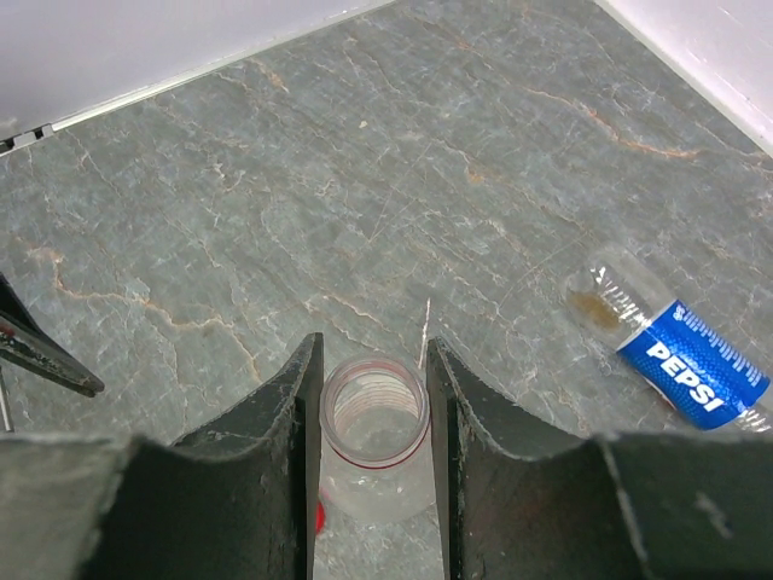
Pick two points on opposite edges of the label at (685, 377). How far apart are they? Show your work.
Real size ≈ 5.5 cm
Edge pixels: (666, 399), (721, 338)
Size in the image = √((721 − 666)² + (399 − 338)²) = 82 px
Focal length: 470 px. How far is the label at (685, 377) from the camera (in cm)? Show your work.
Depth = focal length × real size ÷ size in the image = 470 × 5.5 ÷ 82 = 31.5 cm
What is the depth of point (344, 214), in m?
0.433
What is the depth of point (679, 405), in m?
0.329
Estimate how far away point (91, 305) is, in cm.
40.0
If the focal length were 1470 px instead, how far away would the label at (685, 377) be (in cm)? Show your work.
Depth = focal length × real size ÷ size in the image = 1470 × 5.5 ÷ 82 = 98.6 cm
